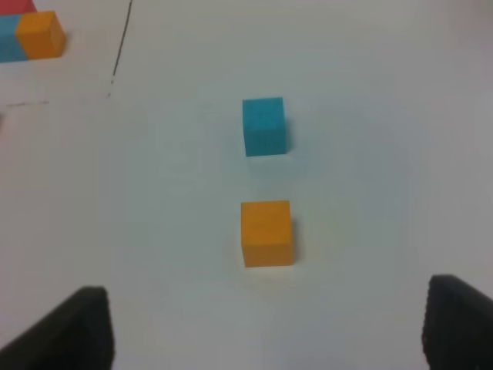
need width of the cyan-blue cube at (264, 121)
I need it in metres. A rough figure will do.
Something like 0.04 m.
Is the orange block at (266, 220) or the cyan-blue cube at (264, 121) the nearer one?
The nearer one is the orange block.
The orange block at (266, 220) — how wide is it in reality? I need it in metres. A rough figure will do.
roughly 0.04 m
